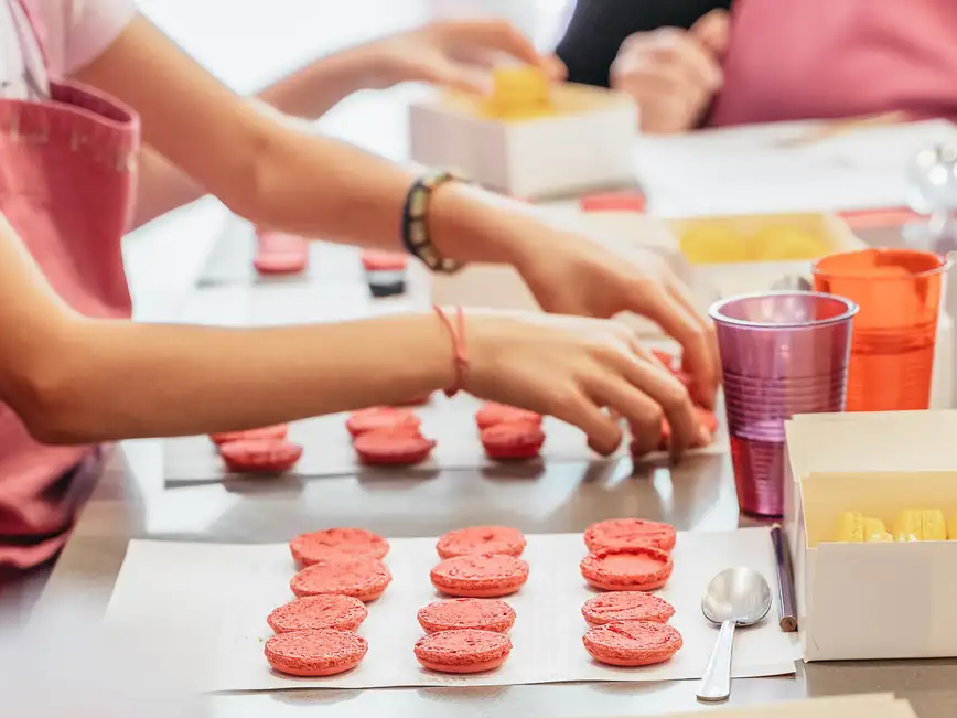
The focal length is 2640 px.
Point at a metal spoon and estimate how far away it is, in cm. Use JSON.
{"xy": [730, 615], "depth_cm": 135.9}
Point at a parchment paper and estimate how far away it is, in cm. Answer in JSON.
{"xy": [393, 628], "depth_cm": 138.7}
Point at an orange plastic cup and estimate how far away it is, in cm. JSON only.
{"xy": [889, 323], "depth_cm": 154.6}
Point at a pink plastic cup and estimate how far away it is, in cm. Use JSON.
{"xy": [777, 379], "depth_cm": 147.9}
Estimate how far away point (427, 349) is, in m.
1.617
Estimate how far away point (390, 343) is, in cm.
162.0
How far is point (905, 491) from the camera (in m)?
1.346
